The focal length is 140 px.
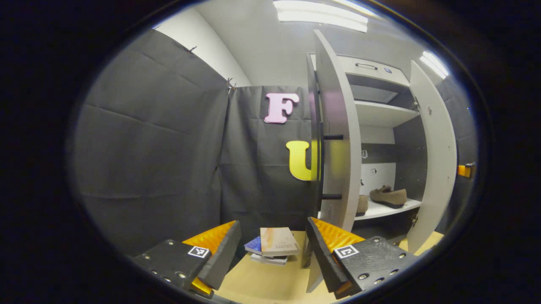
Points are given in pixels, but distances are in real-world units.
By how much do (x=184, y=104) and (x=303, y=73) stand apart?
2.387 metres

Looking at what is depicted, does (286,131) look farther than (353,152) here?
Yes

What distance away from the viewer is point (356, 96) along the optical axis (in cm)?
56.3

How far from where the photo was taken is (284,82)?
2.563 m

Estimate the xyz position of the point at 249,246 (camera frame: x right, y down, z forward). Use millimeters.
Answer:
(-112, 554, 540)

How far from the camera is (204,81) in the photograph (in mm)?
844

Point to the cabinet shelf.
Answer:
[387,210]

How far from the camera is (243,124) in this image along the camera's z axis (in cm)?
107.9

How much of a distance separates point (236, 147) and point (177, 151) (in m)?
0.477

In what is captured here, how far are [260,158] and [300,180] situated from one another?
1.166 feet

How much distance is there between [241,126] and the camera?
1.077 m

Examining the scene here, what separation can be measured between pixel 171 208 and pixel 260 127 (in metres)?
0.928

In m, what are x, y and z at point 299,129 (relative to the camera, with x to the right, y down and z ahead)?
(0.223, -0.211, 1.025)

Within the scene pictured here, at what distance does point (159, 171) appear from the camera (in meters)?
0.540

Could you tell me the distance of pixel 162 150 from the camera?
1.876 ft

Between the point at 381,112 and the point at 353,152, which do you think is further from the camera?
the point at 381,112

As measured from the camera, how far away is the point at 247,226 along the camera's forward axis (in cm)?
94.0

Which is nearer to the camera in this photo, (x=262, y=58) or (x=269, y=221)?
(x=269, y=221)
